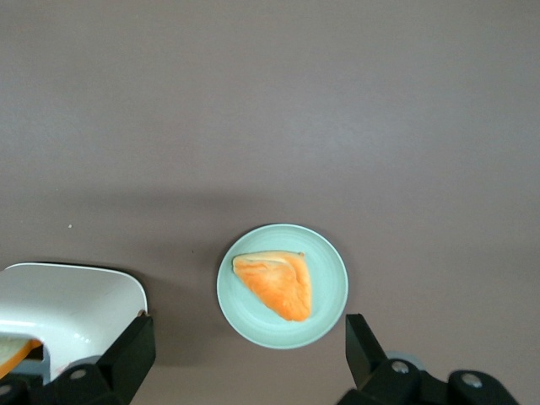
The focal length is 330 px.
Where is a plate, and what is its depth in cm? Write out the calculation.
Position in the image: (248, 315)
Opposite edges: (217, 286), (348, 286)
Size in the image = 348 - 217 = 131 px
Physical size ≈ 20.2 cm
Distance from the camera = focal length × physical size / size in the image = 330 × 20.2 / 131 = 50.9 cm
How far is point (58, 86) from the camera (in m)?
0.479
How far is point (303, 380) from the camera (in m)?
0.544
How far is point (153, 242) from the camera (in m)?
0.511
